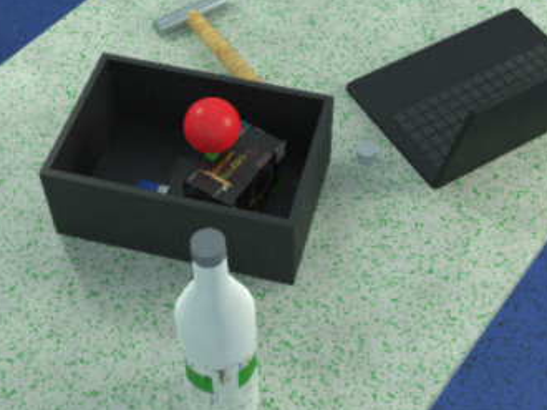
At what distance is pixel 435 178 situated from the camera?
4.074ft

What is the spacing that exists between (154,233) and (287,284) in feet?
0.549

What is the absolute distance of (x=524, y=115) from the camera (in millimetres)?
1191

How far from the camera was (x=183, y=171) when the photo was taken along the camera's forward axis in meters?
1.282

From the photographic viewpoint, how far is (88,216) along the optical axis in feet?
3.871

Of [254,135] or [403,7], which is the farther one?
[403,7]

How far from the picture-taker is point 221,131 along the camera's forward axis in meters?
1.150

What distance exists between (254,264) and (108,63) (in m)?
0.320

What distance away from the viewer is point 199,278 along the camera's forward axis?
0.882 m

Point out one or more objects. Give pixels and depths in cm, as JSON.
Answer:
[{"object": "hammer", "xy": [206, 32], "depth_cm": 140.3}, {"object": "bottle", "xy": [217, 339], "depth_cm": 92.5}, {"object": "laptop", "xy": [479, 70], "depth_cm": 137.2}]

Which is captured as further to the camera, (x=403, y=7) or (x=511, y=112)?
(x=403, y=7)

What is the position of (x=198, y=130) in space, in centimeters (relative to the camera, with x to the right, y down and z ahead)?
(-8.7, -8.7, 115.0)

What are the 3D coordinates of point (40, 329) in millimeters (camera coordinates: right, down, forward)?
(-265, 141, 1154)

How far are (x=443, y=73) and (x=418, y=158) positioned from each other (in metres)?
0.158

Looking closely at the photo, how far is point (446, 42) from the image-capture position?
4.609ft

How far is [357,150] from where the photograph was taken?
1278 millimetres

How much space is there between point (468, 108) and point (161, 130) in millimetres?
413
